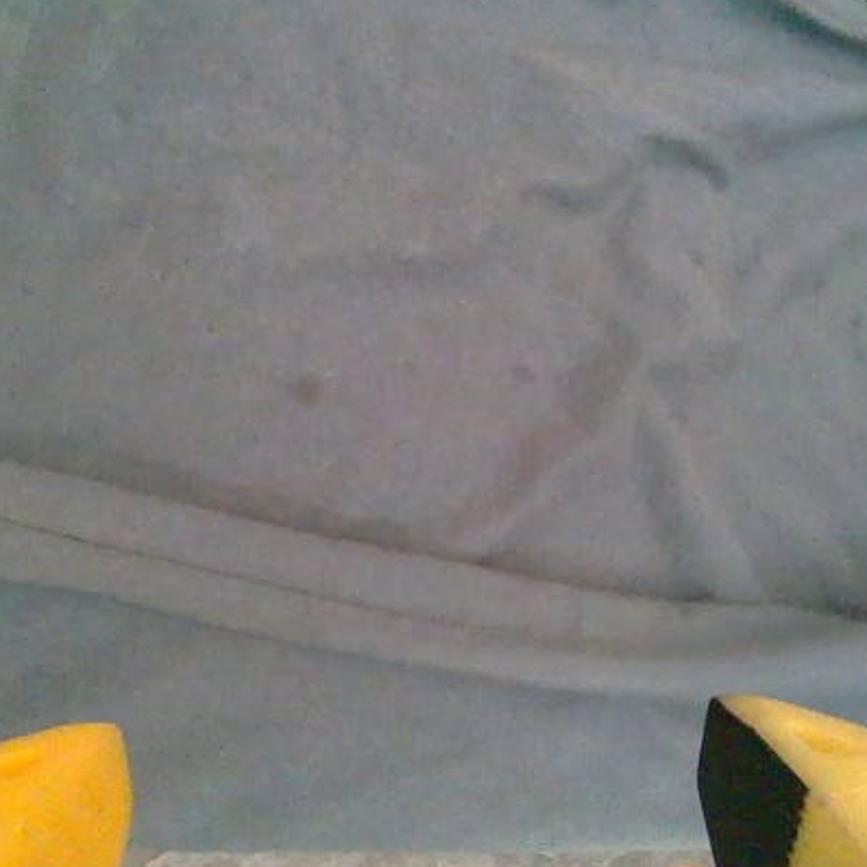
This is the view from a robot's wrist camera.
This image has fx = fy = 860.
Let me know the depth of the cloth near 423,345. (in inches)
10.3

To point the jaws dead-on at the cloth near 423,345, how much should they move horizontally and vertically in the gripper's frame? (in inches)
right by 0.1, down by 0.8

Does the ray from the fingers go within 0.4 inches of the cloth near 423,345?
No

